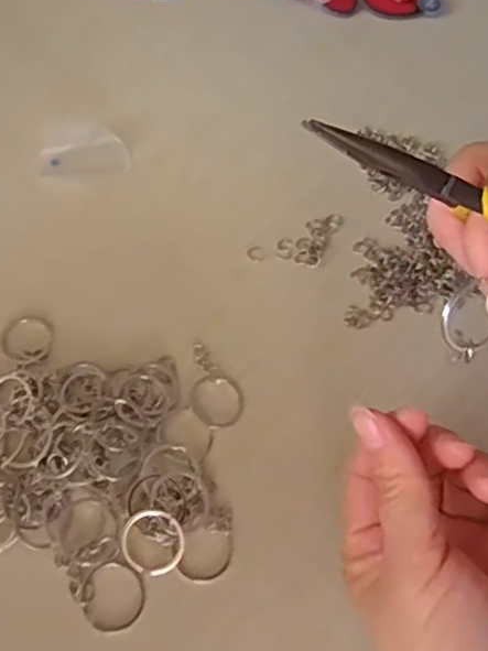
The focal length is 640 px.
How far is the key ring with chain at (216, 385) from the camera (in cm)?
29.7
